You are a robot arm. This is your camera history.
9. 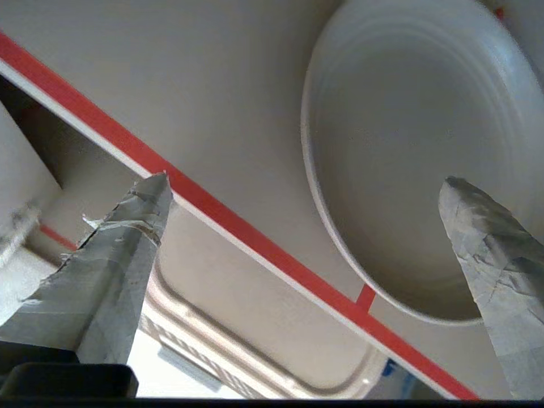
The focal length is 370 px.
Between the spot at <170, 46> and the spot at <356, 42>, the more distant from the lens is the spot at <356, 42>.
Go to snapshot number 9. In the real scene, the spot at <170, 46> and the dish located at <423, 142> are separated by 0.154 m, point to point.
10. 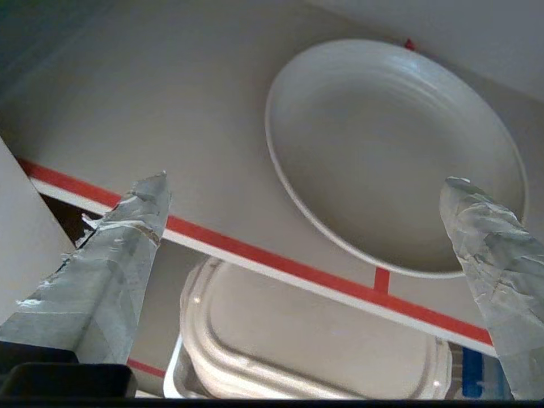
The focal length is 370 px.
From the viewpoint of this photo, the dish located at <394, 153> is 0.278 m away.
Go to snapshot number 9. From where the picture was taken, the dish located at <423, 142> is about 0.225 m away.
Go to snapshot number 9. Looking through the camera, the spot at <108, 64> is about 0.161 m away.
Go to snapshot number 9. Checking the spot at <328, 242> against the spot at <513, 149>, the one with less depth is the spot at <328, 242>.
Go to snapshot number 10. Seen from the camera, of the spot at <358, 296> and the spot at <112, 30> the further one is the spot at <112, 30>.
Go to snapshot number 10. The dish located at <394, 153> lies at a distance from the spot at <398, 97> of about 0.061 m.
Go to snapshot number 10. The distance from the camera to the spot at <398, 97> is 0.309 m.
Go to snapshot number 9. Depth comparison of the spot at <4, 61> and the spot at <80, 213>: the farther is the spot at <80, 213>.
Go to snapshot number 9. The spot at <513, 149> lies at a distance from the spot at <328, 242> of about 0.160 m.
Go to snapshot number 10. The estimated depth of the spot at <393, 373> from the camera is 0.300 m.
